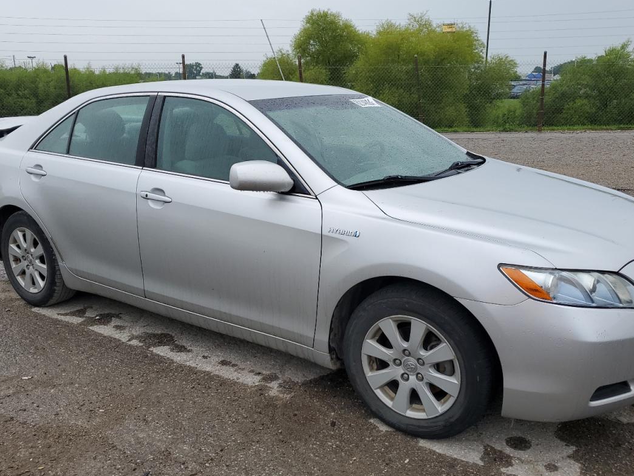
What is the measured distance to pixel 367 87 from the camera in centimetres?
2120

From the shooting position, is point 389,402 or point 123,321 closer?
point 389,402

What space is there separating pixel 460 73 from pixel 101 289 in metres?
17.9

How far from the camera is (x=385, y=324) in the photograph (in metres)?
3.02

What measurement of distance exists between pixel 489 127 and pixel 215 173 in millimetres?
17365

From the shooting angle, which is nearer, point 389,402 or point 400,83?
point 389,402

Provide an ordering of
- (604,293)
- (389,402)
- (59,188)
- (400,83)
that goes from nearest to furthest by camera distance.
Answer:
(604,293) → (389,402) → (59,188) → (400,83)

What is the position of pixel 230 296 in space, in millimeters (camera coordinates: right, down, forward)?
(-461, 314, 3607)

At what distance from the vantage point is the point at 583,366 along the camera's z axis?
8.50ft

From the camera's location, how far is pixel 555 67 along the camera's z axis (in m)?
18.1

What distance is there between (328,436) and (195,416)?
0.69 metres

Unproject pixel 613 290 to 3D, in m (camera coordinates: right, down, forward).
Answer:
(1.17, 0.21, 2.65)

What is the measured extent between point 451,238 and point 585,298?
1.91 feet

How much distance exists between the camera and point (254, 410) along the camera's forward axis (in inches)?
133

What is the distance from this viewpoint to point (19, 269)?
4.85m

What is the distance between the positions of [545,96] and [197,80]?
701 inches

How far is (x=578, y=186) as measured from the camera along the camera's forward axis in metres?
3.72

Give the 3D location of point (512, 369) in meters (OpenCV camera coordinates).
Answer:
(0.79, 0.53, 2.71)

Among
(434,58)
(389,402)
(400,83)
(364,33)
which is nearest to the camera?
(389,402)

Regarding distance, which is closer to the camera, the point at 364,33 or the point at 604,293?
the point at 604,293

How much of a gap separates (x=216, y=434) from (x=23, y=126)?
2900mm

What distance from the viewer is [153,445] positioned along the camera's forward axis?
308 cm

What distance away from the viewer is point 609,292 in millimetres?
2646
